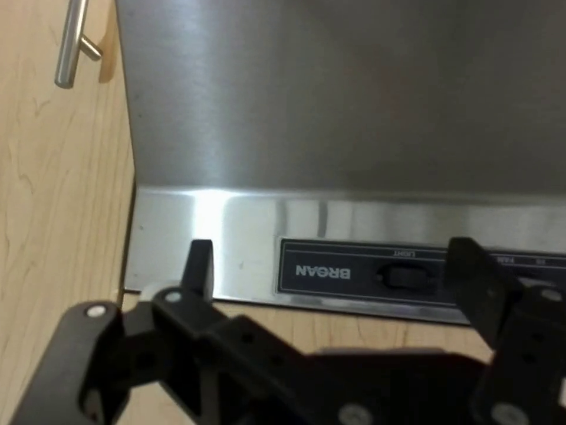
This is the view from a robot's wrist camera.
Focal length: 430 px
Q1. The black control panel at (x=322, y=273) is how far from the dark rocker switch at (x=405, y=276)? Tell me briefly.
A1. Around 0.043 meters.

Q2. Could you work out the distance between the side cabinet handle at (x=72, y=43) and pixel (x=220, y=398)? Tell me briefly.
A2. Somewhere around 0.269 meters.

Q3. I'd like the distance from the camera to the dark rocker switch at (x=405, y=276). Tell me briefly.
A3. Roughly 0.231 meters.

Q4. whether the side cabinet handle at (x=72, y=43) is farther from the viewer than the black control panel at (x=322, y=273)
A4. yes

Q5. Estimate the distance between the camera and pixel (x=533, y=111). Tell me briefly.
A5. Depth: 0.185 meters.

